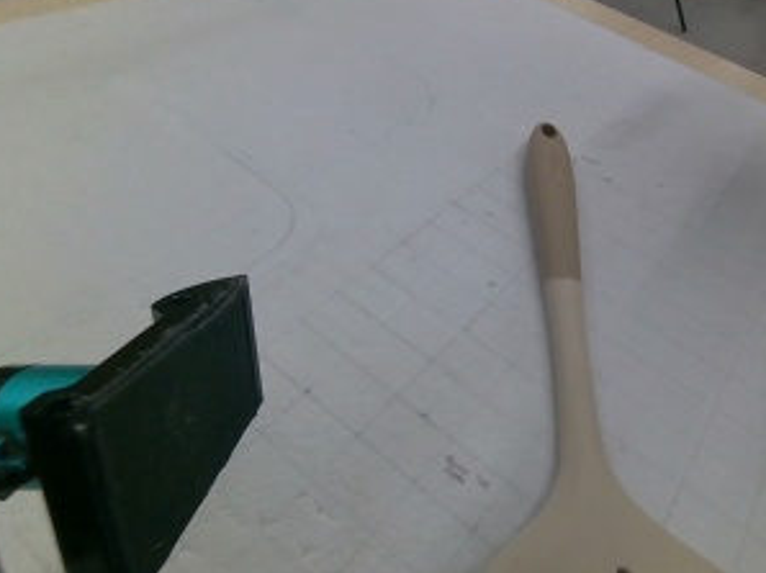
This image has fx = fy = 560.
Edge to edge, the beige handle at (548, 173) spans 2.1cm.
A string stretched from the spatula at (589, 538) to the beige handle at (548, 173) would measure 16.8cm.
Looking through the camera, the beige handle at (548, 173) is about 27.8cm away.
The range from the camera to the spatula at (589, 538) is 17.5cm.
